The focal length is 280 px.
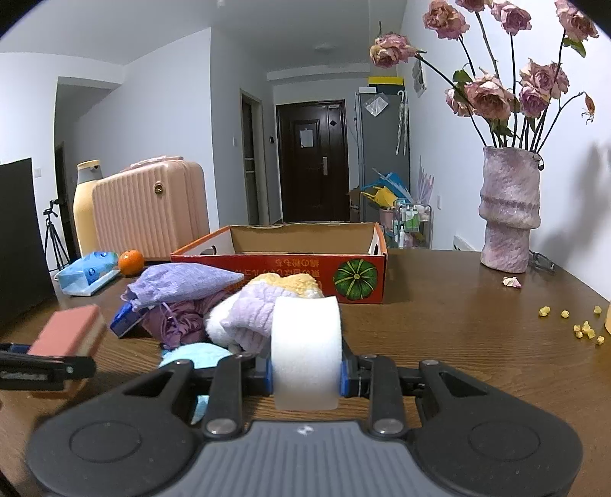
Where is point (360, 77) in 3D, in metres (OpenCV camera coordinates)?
(0.902, -3.304, 3.855)

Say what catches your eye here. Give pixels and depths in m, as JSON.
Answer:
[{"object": "flower vase", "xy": [510, 210], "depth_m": 0.416}, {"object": "pink sponge", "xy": [67, 335], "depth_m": 0.174}]

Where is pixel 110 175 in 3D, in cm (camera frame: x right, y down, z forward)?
(-254.0, -130.5, 288.4)

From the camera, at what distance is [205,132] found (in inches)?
100.56

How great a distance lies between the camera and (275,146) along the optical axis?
4506mm

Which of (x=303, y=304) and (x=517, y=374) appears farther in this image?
(x=517, y=374)

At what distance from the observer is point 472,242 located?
115.9 centimetres

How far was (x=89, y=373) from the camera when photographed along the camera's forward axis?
16.6 centimetres

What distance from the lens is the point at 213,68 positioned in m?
2.339

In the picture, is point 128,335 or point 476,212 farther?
point 476,212

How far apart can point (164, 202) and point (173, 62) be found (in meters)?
3.055

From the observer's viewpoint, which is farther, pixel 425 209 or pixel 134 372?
pixel 425 209

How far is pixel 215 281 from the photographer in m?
0.313

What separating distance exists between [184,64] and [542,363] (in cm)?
355.7

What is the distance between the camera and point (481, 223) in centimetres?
104.1

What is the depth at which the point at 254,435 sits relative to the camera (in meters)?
0.053

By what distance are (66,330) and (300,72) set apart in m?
4.945

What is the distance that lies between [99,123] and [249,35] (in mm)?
2266
